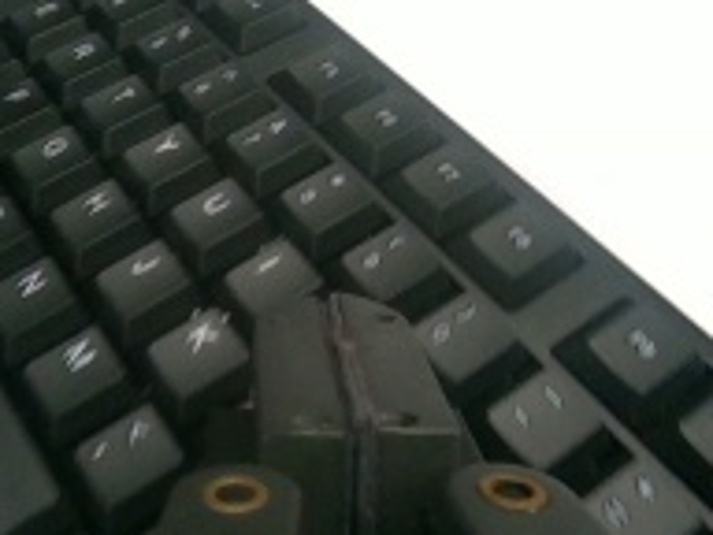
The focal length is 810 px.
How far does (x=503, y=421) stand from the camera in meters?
0.13

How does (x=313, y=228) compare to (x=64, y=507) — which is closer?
(x=64, y=507)

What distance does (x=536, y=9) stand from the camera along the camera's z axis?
0.23m

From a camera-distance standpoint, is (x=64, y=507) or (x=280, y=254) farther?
(x=280, y=254)

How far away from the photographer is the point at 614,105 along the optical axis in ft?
0.68

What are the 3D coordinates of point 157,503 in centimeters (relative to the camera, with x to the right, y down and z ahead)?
(-3.1, 3.6, 11.9)

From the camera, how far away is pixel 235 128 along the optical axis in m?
0.17

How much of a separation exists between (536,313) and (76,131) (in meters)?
0.10

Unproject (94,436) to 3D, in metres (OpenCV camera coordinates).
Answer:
(-0.043, 0.028, 0.127)

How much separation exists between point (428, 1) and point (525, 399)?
0.13 meters

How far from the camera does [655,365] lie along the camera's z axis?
136 millimetres

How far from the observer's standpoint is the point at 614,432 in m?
0.13

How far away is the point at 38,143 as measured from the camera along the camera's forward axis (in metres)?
0.16

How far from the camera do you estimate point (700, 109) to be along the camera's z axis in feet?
0.68

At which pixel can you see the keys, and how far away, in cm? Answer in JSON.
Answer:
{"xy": [105, 224], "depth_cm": 14.9}

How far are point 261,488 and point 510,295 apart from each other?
0.08 m

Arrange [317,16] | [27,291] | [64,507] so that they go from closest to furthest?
[64,507]
[27,291]
[317,16]

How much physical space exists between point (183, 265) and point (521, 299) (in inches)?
2.41
